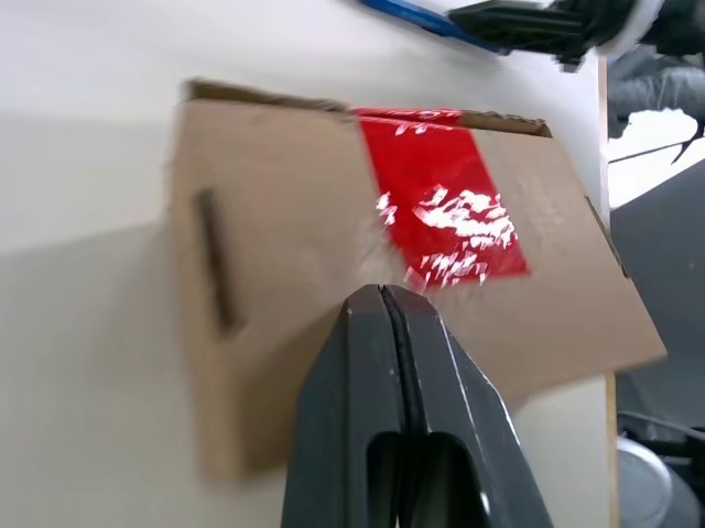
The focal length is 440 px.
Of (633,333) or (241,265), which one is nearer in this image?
(241,265)

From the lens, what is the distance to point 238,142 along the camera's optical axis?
106 millimetres

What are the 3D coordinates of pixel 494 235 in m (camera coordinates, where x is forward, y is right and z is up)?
(0.126, 0.041, 0.009)

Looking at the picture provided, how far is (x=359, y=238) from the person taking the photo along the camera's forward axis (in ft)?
0.35

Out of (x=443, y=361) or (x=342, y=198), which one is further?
(x=342, y=198)

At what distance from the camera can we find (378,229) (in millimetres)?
112

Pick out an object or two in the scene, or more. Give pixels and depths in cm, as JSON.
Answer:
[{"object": "tape", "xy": [441, 187], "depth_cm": 12.6}]

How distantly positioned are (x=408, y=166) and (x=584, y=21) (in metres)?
0.23

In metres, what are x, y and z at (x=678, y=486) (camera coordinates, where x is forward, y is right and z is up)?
(0.342, 0.260, -0.177)

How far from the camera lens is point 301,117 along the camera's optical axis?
11.9 centimetres

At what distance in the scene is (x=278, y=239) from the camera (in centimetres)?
9.8

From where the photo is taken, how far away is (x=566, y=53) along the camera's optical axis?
0.943ft

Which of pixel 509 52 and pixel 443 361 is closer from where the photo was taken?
pixel 443 361

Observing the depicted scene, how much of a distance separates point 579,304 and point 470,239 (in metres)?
0.04

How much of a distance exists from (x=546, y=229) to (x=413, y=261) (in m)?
0.05

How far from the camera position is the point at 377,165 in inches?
4.77

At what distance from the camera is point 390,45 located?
27.5cm
